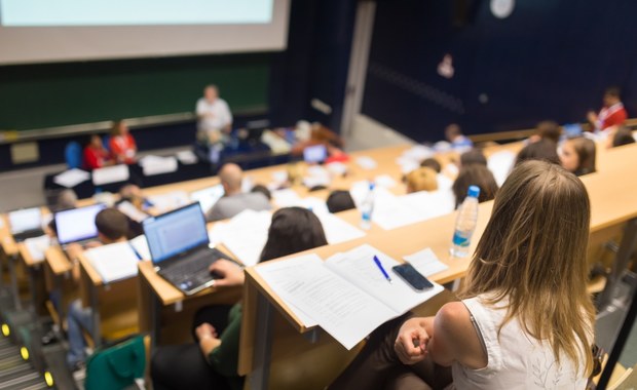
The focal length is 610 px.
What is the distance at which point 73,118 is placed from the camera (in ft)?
23.5

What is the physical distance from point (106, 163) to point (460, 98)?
4.41 metres

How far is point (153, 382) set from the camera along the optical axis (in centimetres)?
253

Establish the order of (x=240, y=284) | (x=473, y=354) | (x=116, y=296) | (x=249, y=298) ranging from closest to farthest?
1. (x=473, y=354)
2. (x=249, y=298)
3. (x=240, y=284)
4. (x=116, y=296)

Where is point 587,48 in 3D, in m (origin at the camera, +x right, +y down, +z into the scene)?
(2.82, -1.54, 6.35)

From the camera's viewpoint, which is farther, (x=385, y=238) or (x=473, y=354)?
(x=385, y=238)

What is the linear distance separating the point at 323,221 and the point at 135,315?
1.43 metres

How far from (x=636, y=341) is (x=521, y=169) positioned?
0.66 metres

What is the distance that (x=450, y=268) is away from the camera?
2.02 m

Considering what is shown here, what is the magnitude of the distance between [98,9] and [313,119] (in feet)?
11.7

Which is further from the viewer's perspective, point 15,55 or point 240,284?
point 15,55

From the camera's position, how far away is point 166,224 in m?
2.87

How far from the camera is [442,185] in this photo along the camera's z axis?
448cm

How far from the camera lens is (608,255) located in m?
2.71

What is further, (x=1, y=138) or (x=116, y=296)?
(x=1, y=138)

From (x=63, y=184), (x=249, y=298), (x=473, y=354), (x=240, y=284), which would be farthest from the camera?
(x=63, y=184)

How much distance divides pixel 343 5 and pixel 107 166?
3890 mm

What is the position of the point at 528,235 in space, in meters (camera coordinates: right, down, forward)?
(0.50, 0.10, 1.44)

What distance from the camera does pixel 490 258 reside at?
1513 mm

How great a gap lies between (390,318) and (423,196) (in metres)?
1.76

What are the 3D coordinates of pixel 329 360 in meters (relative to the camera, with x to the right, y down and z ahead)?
(0.04, 0.60, 2.20)

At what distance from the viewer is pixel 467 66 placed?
7609 mm

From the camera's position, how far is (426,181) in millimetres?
3965
